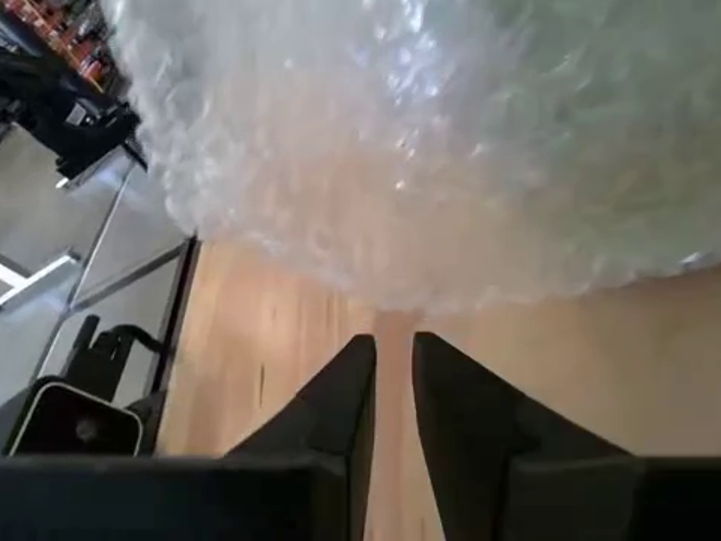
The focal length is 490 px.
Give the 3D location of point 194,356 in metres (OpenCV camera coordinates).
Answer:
(-0.076, 0.039, 0.220)

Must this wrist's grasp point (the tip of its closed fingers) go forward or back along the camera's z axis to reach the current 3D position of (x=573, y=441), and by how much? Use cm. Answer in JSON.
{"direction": "back", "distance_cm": 4.9}

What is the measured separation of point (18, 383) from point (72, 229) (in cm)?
94.3

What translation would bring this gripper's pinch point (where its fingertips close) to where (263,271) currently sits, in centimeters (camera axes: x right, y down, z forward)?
(-5.4, -1.8, 11.9)

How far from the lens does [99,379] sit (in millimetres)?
197

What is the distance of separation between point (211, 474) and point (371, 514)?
0.366ft

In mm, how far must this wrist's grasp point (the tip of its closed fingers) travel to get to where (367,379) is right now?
32

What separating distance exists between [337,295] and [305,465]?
15.7cm

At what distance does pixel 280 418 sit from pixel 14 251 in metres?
3.261

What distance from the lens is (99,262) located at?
6.905 feet

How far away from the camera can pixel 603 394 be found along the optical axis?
115 millimetres

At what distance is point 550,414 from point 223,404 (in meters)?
0.149

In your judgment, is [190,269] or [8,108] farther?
[8,108]

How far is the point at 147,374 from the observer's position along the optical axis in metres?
0.233

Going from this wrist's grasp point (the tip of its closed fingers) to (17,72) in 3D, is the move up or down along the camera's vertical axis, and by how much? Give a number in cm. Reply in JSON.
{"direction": "up", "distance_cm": 22.3}

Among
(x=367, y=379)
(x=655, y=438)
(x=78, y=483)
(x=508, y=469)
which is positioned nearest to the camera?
(x=78, y=483)

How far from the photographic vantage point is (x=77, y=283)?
6.892ft

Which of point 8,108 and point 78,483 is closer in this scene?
point 78,483

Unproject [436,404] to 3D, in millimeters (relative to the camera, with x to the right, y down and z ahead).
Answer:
(13, 23, 85)

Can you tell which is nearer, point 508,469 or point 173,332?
point 508,469

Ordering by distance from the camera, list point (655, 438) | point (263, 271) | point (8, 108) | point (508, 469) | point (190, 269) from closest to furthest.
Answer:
point (508, 469) → point (655, 438) → point (263, 271) → point (190, 269) → point (8, 108)

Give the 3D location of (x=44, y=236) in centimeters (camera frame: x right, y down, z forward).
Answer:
(-173.8, -18.6, 261.8)

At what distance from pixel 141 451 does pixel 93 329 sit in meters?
0.059

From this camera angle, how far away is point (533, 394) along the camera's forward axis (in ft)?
0.411

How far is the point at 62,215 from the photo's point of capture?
267.2 cm

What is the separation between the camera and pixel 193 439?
188 millimetres

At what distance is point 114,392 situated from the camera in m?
0.204
